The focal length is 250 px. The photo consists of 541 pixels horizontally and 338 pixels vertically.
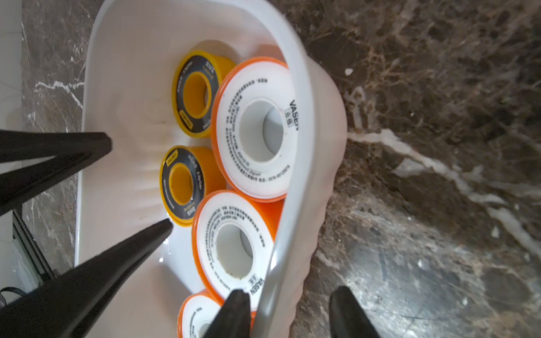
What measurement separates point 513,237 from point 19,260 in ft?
2.727

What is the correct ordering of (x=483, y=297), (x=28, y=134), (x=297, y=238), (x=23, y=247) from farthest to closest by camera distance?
(x=23, y=247) → (x=28, y=134) → (x=483, y=297) → (x=297, y=238)

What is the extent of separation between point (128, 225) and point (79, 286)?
0.108m

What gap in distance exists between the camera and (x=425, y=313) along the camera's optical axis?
12.1cm

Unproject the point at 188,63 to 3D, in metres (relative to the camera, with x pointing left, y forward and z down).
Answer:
(0.055, 0.174, -0.067)

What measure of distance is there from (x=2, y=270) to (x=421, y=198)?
0.877 meters

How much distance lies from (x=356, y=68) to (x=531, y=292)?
11.7 cm

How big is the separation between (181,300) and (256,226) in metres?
0.141

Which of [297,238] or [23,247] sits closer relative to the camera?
[297,238]

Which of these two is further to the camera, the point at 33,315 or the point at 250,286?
the point at 250,286

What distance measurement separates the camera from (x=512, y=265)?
9.9 cm

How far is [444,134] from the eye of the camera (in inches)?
4.24

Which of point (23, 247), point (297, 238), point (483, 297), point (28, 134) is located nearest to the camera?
point (297, 238)

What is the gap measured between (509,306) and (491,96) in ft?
0.269

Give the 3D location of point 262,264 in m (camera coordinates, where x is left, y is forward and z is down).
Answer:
(0.004, 0.146, 0.050)

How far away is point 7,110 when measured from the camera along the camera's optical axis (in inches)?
20.91

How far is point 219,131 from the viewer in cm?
15.4

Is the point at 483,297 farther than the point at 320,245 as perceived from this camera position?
No

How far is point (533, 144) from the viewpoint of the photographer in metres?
0.090

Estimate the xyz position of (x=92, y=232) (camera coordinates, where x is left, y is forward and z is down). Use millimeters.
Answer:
(130, 199, 43)

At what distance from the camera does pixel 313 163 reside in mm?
77

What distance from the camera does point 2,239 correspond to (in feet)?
2.023

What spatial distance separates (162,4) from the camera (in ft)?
0.416
